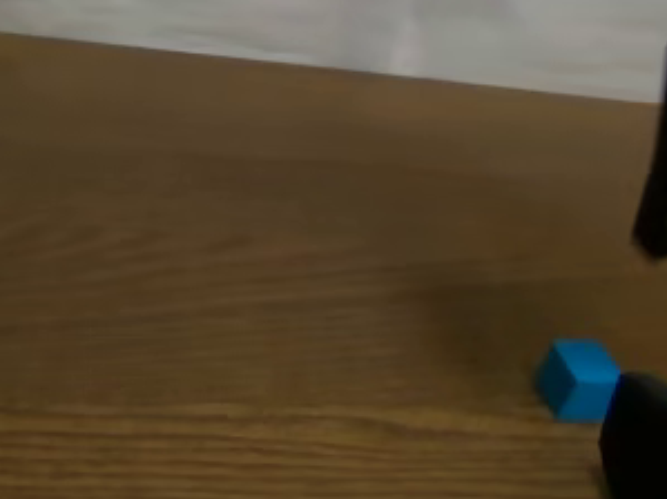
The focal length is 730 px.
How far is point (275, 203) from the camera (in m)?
0.459
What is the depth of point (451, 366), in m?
0.361
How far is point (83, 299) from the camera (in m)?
0.357
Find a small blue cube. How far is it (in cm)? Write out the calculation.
Position in the image: (578, 377)
Edges: (562, 419), (590, 341)
Span in pixels = sqrt((590 - 562)^2 + (419 - 341)^2) = 83 px
Actual span ≈ 3.9 cm
Distance from the camera = focal length * actual span / span in pixels = 730 * 3.9 / 83 = 34.3 cm
